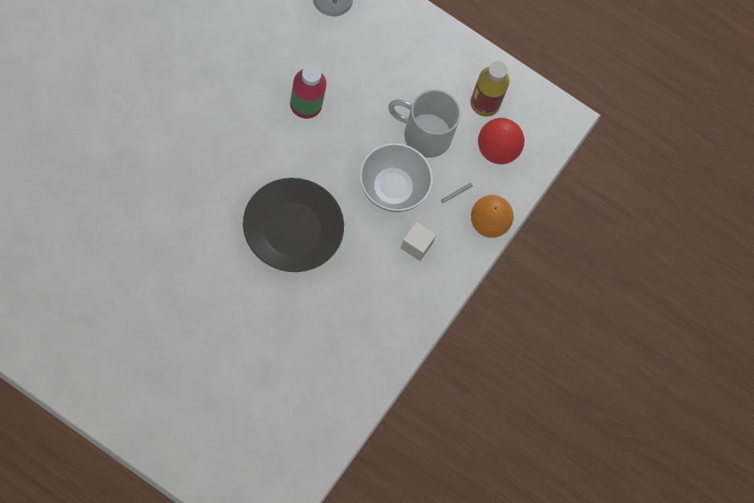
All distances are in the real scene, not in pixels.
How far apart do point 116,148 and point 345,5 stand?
0.45 meters

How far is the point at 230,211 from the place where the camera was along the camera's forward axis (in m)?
3.11

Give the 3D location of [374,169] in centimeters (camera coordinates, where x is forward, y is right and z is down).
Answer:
(315.2, -0.4, -13.2)

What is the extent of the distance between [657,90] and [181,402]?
5.717ft

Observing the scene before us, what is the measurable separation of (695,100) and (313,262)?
1549 millimetres

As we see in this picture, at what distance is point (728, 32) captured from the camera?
14.514 feet

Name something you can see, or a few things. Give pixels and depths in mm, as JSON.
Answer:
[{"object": "mug", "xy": [429, 121], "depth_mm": 3202}, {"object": "bottle", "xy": [308, 92], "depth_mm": 3105}]

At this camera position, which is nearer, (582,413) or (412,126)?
(412,126)

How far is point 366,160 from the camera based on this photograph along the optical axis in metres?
3.13

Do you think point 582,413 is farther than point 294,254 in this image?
Yes

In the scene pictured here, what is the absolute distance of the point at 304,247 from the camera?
3099mm

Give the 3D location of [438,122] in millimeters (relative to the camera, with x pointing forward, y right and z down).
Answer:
(3203, 101, -211)

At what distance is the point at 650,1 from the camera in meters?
4.43

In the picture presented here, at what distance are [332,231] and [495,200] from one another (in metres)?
0.26

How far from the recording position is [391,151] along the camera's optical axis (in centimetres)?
315.1

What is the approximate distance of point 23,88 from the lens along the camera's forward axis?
10.322ft

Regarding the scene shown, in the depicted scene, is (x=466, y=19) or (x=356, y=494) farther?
(x=466, y=19)

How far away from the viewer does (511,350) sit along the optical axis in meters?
4.09
